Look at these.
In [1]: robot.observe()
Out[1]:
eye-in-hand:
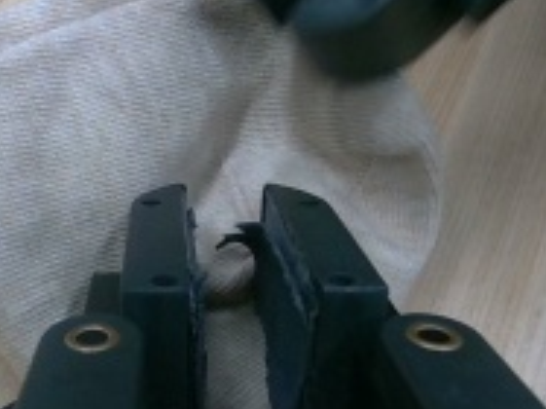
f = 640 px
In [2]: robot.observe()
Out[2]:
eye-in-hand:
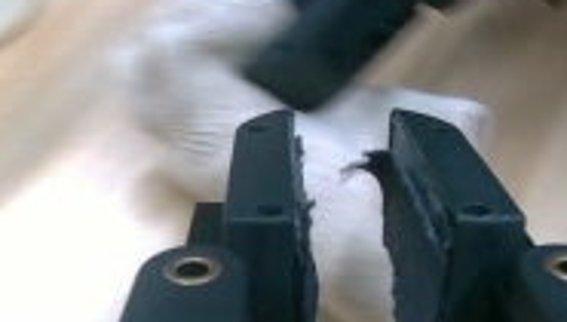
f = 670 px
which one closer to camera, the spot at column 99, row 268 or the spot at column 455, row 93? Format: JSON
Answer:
{"answer": "spot at column 99, row 268"}
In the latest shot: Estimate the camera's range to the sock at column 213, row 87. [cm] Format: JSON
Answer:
{"answer_cm": 15}
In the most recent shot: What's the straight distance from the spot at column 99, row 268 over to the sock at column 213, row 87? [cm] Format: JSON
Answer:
{"answer_cm": 5}
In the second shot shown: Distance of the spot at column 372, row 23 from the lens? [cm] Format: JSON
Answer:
{"answer_cm": 15}
